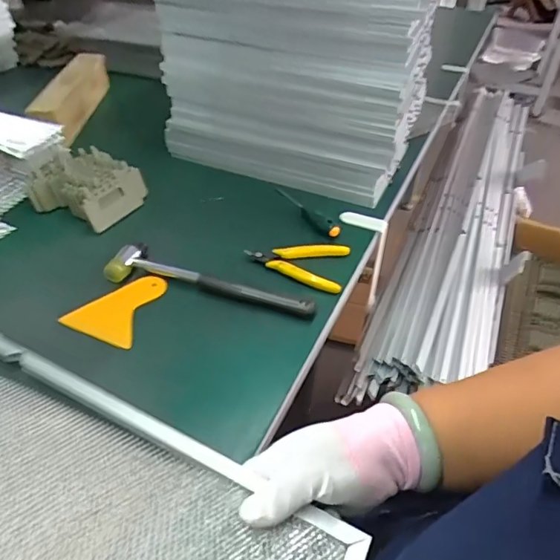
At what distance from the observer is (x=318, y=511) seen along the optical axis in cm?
32.4

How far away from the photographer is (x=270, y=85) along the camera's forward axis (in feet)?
2.08

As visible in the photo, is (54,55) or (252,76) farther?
(54,55)

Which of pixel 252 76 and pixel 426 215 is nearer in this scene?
pixel 252 76

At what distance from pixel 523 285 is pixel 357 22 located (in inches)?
25.00

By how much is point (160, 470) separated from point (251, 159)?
1.573ft

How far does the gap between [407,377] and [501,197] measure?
0.50 meters

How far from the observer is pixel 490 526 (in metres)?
0.21

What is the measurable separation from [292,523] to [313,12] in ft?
1.78

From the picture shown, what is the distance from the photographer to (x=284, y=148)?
0.68 m

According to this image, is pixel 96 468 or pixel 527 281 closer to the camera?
pixel 96 468

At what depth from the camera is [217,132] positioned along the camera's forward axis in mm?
709

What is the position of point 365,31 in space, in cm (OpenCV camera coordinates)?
(9.8, -28.7, 55.6)

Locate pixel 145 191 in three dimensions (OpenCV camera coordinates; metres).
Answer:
(-0.188, -0.124, 0.670)

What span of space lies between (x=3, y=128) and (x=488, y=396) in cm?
66.3

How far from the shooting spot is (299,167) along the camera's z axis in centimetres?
68.2

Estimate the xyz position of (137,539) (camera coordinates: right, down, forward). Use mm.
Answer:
(-96, 175, 325)

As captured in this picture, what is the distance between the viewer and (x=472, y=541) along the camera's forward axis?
21.1 centimetres

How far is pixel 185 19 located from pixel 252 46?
0.334ft

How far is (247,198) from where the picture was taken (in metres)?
0.66

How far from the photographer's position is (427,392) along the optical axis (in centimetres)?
35.9

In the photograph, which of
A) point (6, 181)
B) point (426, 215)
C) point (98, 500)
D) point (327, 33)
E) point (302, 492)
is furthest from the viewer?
point (426, 215)

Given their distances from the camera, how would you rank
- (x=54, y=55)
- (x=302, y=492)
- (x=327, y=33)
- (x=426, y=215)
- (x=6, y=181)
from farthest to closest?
(x=54, y=55) > (x=426, y=215) > (x=6, y=181) > (x=327, y=33) > (x=302, y=492)
